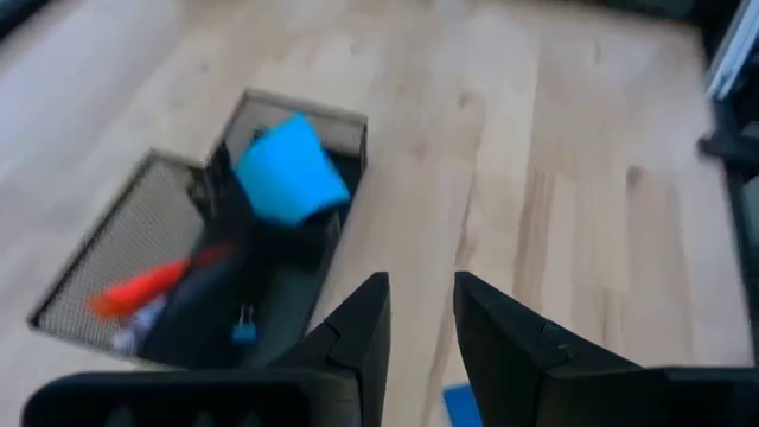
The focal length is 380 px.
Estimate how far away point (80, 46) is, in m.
0.40
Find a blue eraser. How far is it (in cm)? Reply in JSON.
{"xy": [291, 182], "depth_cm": 29.0}
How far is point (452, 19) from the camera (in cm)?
46.9
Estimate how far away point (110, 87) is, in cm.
37.8
